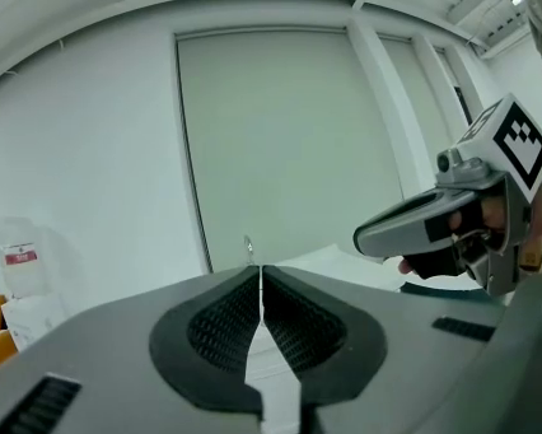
Could you check which is nearer to the camera, the surface at column 375, row 168 or the surface at column 209, row 242?
=> surface at column 209, row 242
Compute the depth of the surface at column 374, row 192 in camera coordinates. In millimeters, please.
=> 1319
Camera-to-surface at column 127, row 66 range in millimeters?
=> 788
How far from the camera would you say the surface at column 294, row 3 is in millimeters?
=> 923
I want to know how far the surface at column 372, row 215 is from the camera. In millimeters, please.
=> 1326
What's the distance from my viewpoint to the surface at column 256, row 35 in millimeters?
=> 1063
What distance separates the surface at column 375, row 168 from the surface at column 127, row 66 in millimeters?
=> 1875
